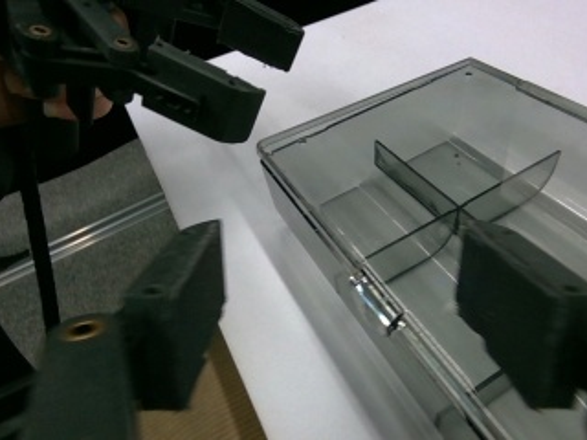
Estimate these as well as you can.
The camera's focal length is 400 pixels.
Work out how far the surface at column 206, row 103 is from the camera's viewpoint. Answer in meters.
0.145 meters
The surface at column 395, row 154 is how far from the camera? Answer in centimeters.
19.9 centimeters
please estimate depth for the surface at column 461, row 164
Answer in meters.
0.217 meters
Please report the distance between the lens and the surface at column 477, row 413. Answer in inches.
3.8 inches
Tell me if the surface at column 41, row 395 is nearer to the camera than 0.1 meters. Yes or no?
yes
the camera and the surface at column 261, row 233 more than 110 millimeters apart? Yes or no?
yes
